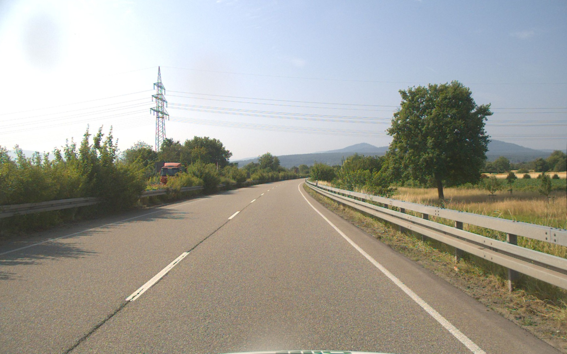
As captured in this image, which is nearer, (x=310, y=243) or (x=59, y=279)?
(x=59, y=279)

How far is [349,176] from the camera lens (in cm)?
4389

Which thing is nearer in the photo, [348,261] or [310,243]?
[348,261]

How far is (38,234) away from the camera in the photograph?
543 inches

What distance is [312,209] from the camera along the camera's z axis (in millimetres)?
24609

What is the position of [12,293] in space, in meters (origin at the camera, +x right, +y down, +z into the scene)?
(-3.70, 1.53, 6.41)

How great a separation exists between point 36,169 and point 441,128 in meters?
61.8

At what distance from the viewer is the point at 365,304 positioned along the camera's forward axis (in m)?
5.86

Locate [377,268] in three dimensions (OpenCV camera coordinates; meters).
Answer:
(1.54, 1.55, 8.23)

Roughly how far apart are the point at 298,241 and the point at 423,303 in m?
6.03

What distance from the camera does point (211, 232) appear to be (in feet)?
44.5

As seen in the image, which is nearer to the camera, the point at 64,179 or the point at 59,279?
the point at 59,279

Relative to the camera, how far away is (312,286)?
677 cm

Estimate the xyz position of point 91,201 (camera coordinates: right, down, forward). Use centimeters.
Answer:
(-744, 97, 1804)

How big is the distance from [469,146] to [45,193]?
5680 centimetres

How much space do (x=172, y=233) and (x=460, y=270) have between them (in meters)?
8.21

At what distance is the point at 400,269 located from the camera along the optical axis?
26.6 ft

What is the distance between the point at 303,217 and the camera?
19027mm

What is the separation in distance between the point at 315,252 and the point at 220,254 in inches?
78.2

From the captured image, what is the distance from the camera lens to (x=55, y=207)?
15.3 metres

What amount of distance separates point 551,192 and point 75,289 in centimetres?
6712

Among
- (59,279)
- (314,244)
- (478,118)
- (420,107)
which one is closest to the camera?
(59,279)

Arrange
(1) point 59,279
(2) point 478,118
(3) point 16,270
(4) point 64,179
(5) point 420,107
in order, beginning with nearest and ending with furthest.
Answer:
(1) point 59,279 → (3) point 16,270 → (4) point 64,179 → (2) point 478,118 → (5) point 420,107
